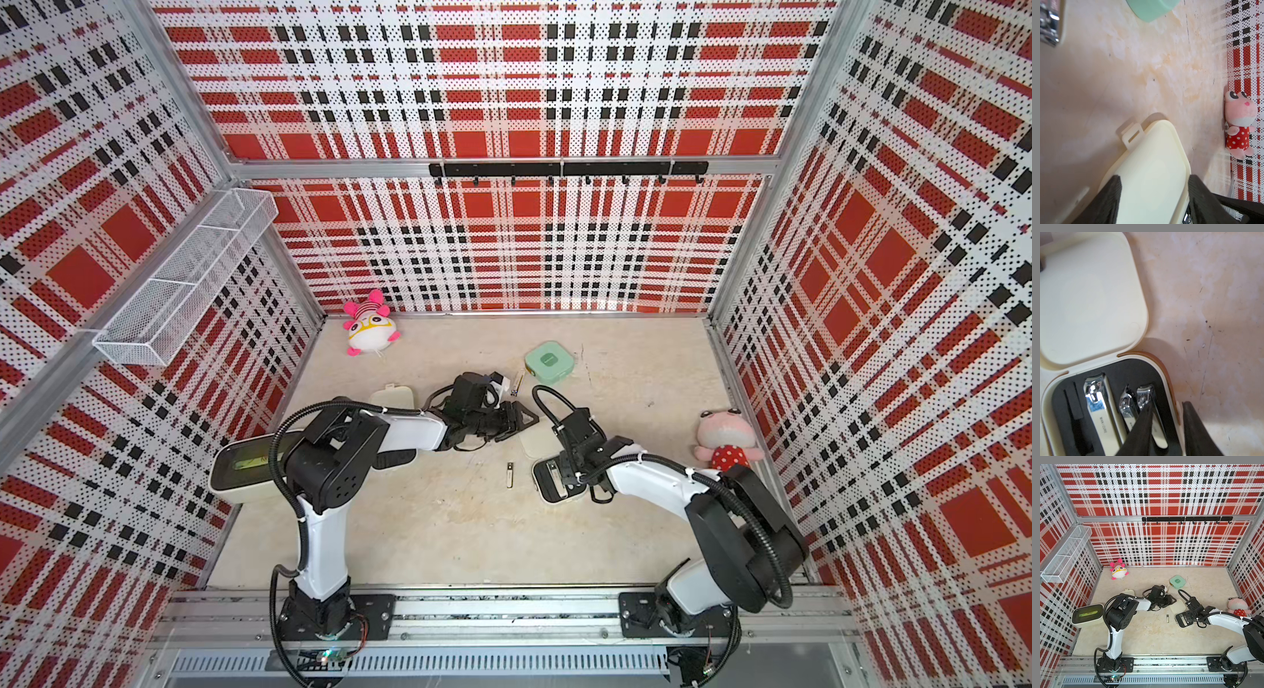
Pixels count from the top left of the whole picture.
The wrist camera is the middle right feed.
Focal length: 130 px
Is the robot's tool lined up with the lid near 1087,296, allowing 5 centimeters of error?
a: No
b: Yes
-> a
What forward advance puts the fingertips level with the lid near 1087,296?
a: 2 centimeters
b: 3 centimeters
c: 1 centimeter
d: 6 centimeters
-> d
